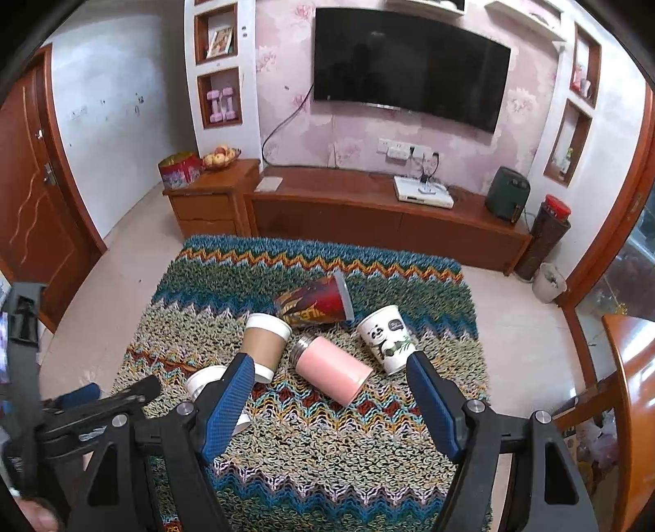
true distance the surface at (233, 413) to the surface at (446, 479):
0.338 m
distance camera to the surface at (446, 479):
0.251 m
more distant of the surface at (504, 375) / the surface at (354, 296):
the surface at (504, 375)
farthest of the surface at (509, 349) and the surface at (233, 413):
the surface at (509, 349)
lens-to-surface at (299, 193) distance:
1.257 m
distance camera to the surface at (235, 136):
1.255 m
